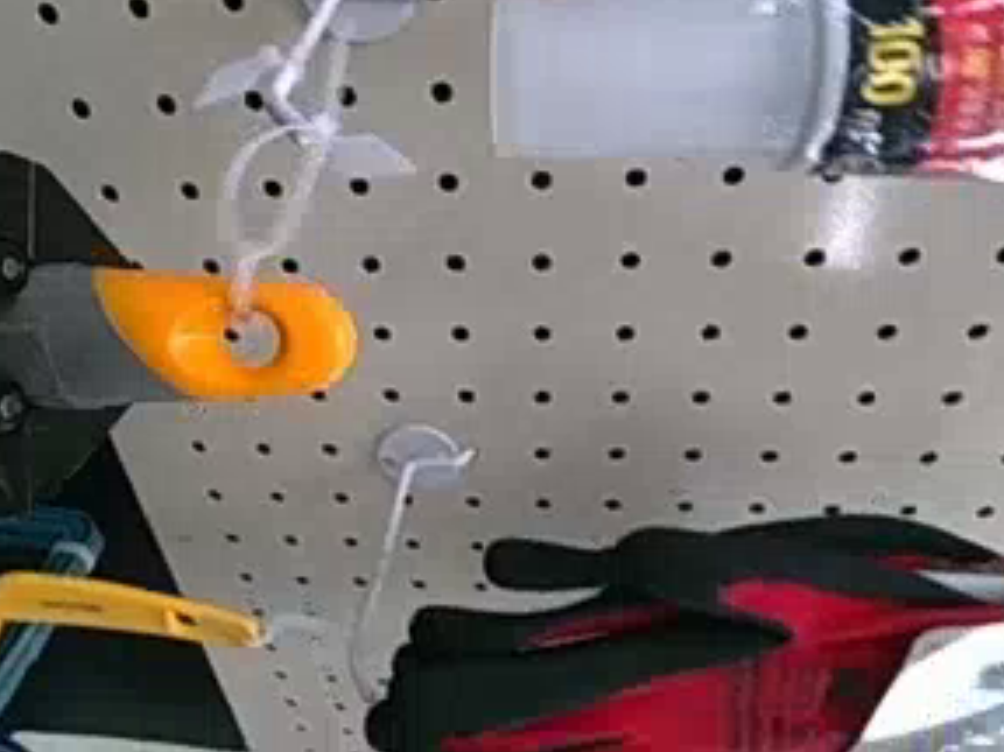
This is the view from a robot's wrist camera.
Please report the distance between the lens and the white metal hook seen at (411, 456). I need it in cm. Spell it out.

thirty-one centimetres

